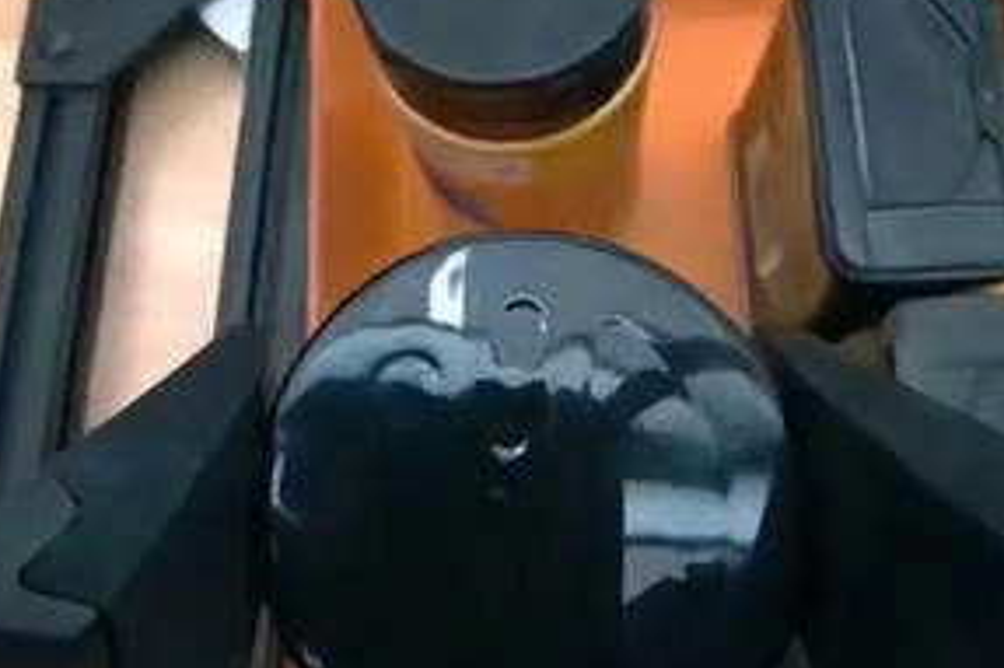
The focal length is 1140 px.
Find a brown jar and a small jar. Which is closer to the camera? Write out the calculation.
Brown jar: pixel (502, 1), depth: about 15.3 cm
Small jar: pixel (522, 508), depth: about 8.5 cm
Compare the depths: 8.5 < 15.3
Closer: small jar
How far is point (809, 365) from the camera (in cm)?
9.5
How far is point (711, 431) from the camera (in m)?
0.087
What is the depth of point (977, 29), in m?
0.173
